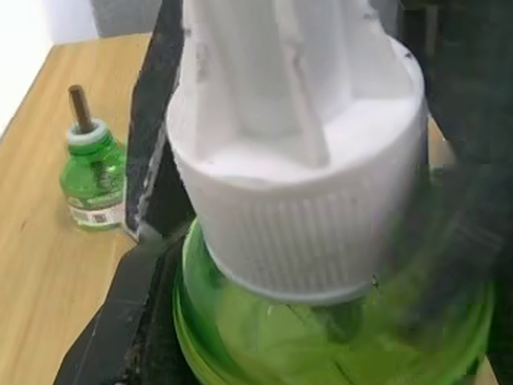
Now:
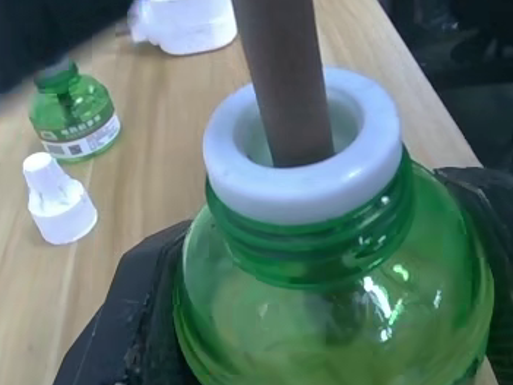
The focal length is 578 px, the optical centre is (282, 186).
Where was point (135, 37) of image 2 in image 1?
hidden
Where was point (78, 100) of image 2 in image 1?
[110, 168]
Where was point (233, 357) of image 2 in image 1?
moved
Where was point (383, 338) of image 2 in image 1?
moved
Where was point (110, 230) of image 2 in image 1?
hidden
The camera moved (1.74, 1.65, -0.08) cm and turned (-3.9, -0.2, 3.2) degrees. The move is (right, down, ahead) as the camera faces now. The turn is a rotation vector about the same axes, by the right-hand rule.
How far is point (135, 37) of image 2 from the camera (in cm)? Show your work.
Same point in image 1: hidden, so can't triangulate
Depth ≈ 39.8 cm
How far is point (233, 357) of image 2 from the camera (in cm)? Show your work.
Same point in image 1: it moved, so can't triangulate
Depth ≈ 7.1 cm
